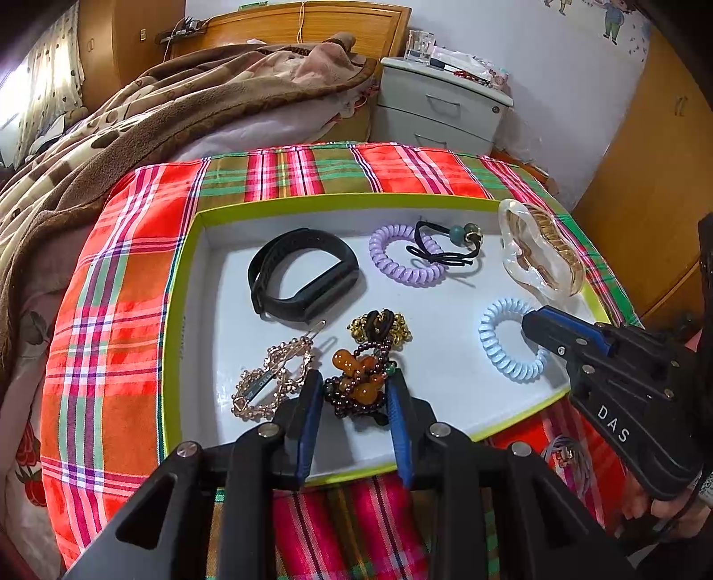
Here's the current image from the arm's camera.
Has the grey nightstand at (437, 112) got more than 54 inches of space between it and the camera? (yes/no)
No
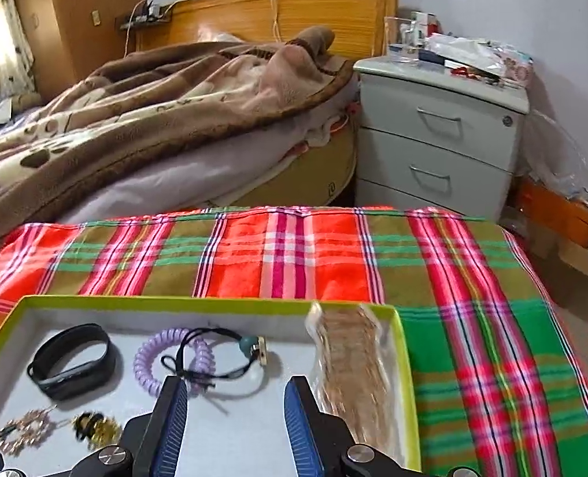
Has the tray at (405, 372) got more than 2.8 inches of space between it and the camera? (yes/no)
Yes
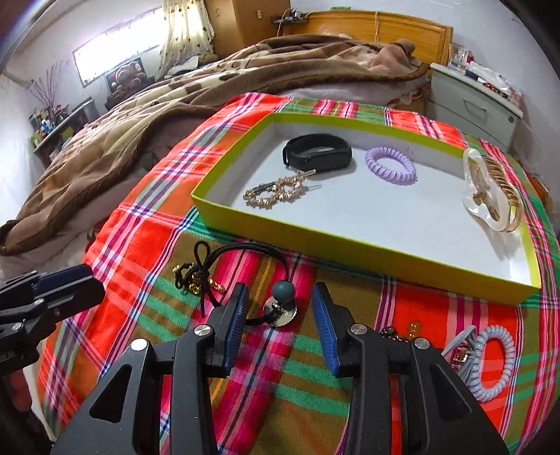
Has the small metal disc at (280, 312) got more than 2 inches of space between it and the camera? (yes/no)
Yes
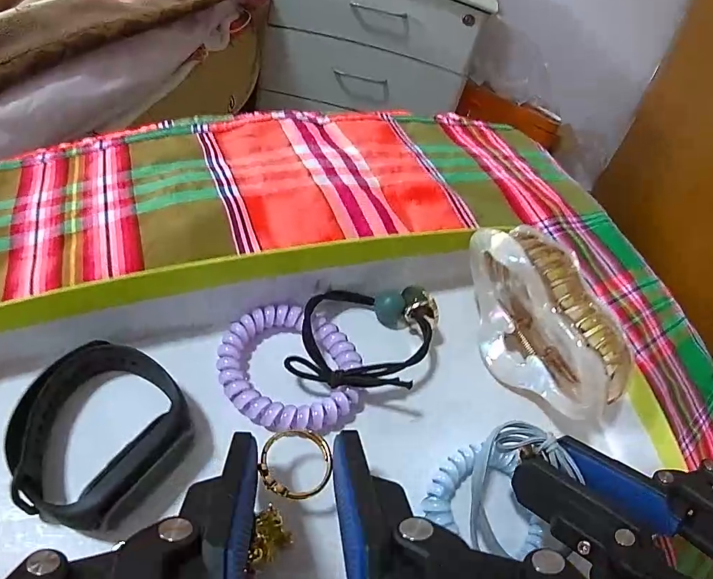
Has the point at (392, 380) got more than 5 inches of space between it and the camera? (yes/no)
Yes
